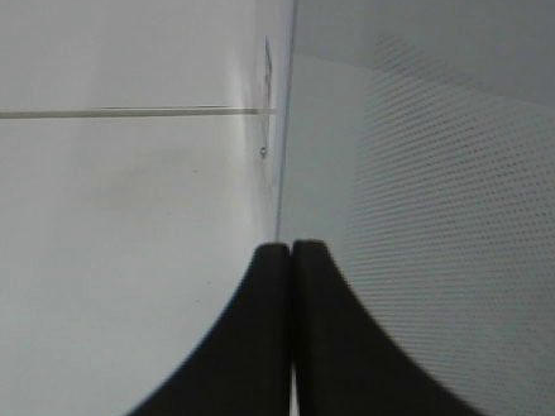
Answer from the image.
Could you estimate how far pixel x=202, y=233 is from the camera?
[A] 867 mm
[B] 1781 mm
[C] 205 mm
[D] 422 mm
[D] 422 mm
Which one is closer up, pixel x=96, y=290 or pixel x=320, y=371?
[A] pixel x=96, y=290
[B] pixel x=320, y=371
[B] pixel x=320, y=371
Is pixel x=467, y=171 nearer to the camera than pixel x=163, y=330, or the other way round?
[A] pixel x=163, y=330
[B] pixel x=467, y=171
[B] pixel x=467, y=171
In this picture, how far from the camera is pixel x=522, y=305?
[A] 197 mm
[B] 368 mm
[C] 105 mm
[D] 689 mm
[A] 197 mm
